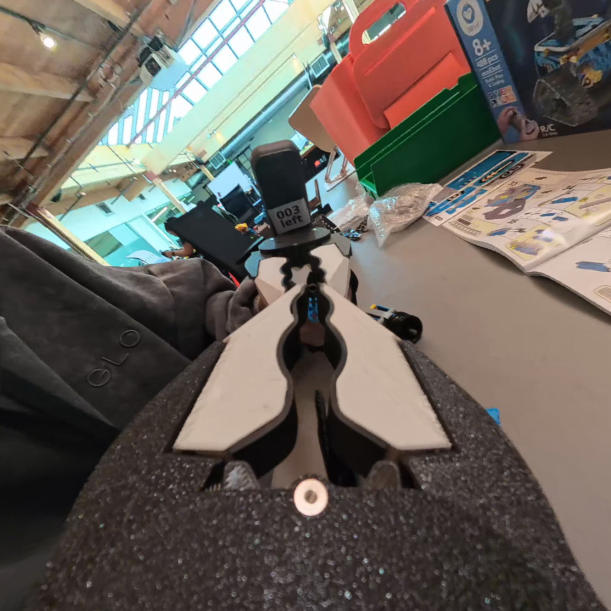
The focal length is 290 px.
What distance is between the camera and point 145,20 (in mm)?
3881

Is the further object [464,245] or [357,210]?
[357,210]

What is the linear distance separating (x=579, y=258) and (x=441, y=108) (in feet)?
1.98

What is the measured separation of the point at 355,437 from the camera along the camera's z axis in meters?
0.07

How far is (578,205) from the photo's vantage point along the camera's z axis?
26.2 cm

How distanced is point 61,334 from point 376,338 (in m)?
0.37

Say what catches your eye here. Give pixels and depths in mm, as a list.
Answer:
- printed box [563,48]: 325 mm
- small black wheel [405,324]: 279 mm

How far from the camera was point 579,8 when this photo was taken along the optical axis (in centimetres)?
28.9

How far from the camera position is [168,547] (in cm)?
4.5

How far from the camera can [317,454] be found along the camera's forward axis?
0.26 metres

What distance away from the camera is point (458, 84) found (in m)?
0.64

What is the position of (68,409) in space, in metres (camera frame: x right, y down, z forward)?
(-0.221, 0.099, 0.272)

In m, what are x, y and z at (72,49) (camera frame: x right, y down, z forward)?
(-2.898, -3.179, 3.811)

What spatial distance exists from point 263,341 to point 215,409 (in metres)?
0.03

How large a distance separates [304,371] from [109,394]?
22.4 centimetres

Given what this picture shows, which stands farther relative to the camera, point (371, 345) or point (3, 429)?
point (3, 429)

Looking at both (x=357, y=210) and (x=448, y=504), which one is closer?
(x=448, y=504)

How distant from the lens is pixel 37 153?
14.955ft
